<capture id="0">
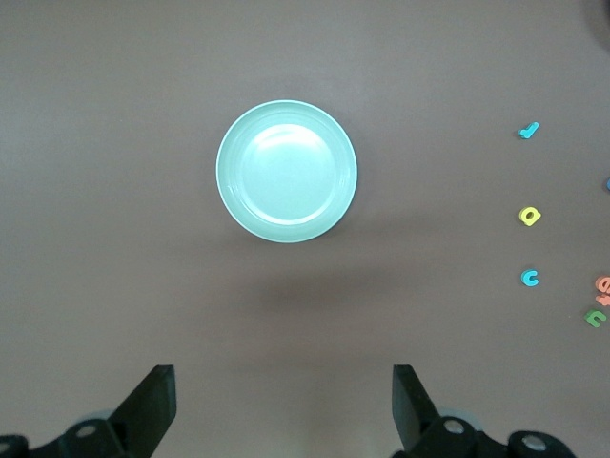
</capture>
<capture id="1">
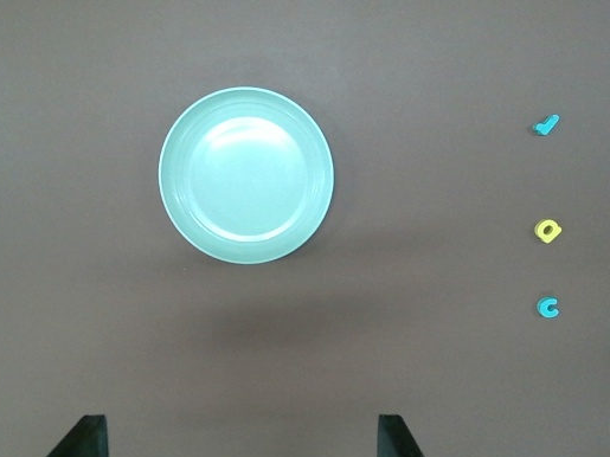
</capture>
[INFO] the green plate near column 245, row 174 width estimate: 7.9 inches
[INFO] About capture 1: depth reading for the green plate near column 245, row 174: 21.1 inches
